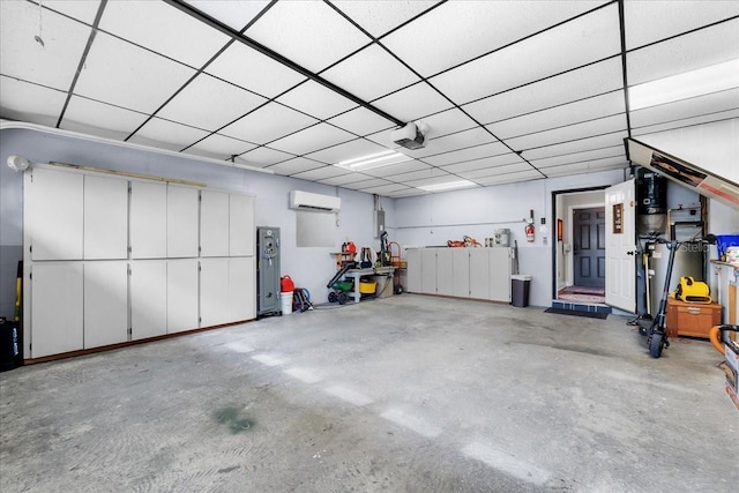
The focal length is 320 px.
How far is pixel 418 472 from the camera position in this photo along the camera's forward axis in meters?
1.79

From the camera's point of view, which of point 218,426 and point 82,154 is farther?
point 82,154

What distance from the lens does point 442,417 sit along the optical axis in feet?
7.79

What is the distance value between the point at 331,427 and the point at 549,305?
6.23 metres

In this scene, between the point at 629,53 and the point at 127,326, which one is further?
the point at 127,326

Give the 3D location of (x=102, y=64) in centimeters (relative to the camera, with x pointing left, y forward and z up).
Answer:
(218, 257, 149)

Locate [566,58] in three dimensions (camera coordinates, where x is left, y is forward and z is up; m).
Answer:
(-1.56, 2.50, 1.49)

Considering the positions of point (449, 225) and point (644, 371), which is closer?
point (644, 371)

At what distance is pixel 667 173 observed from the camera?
4.70 m

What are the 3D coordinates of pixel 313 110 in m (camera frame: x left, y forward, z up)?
(0.61, 3.45, 1.49)

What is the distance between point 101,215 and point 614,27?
5.50 meters

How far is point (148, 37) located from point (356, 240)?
6.24 m

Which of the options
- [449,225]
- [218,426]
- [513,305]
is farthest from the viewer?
[449,225]

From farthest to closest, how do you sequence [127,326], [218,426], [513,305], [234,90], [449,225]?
[449,225]
[513,305]
[127,326]
[234,90]
[218,426]

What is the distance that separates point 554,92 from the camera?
3.05 metres

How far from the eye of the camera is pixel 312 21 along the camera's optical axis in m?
2.10

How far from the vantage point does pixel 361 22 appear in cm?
210

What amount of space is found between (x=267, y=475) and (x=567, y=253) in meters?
9.81

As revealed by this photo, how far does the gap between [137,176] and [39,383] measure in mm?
2590

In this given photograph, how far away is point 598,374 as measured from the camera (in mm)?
3133

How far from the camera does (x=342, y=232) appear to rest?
783 cm

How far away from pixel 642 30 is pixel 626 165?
4.50m

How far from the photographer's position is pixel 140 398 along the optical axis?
2.70 meters
